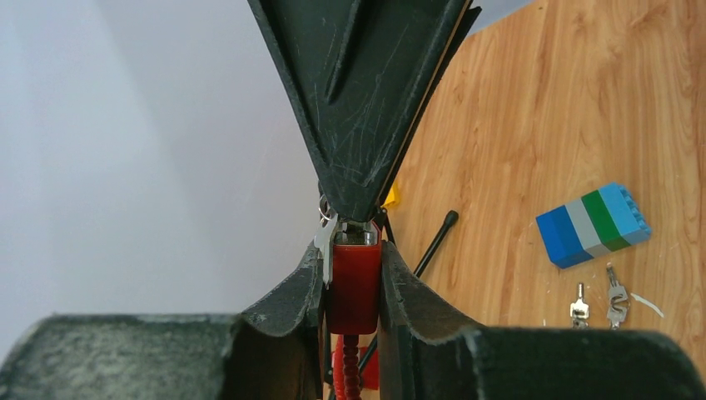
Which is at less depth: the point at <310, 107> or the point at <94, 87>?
the point at <310, 107>
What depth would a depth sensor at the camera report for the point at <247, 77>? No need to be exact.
~775 millimetres
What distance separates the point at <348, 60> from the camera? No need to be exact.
~94 millimetres
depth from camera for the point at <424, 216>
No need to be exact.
~667 millimetres
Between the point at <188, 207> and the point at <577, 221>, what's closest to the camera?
the point at <577, 221>
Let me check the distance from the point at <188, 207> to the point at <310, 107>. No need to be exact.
~663 millimetres
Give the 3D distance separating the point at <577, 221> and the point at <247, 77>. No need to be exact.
~679 millimetres
